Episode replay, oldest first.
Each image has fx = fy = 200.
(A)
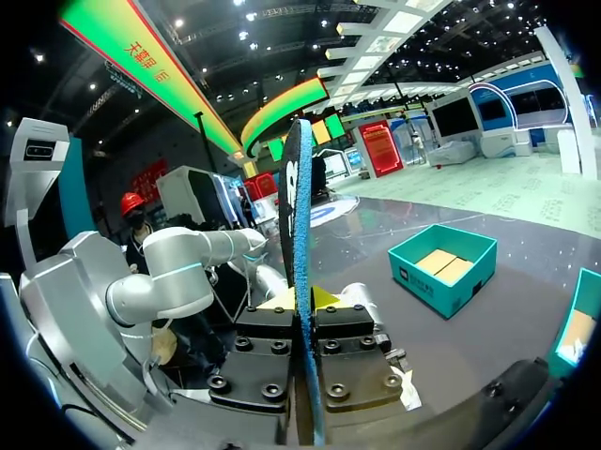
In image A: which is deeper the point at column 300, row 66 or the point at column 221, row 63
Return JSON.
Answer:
{"value": "point at column 300, row 66"}
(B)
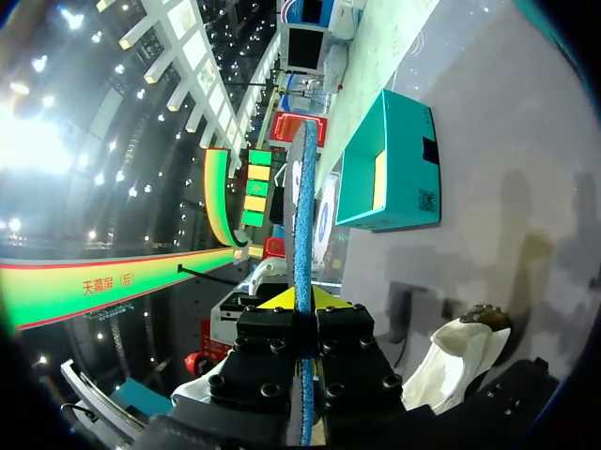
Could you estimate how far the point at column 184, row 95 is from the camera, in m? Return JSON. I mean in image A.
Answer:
{"value_m": 4.88}
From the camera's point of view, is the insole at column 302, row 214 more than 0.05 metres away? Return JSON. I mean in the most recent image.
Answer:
{"value": true}
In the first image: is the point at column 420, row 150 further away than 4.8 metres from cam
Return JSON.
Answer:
{"value": true}
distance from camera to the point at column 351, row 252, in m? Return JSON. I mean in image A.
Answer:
{"value_m": 3.06}
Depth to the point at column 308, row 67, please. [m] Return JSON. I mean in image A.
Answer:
{"value_m": 6.64}
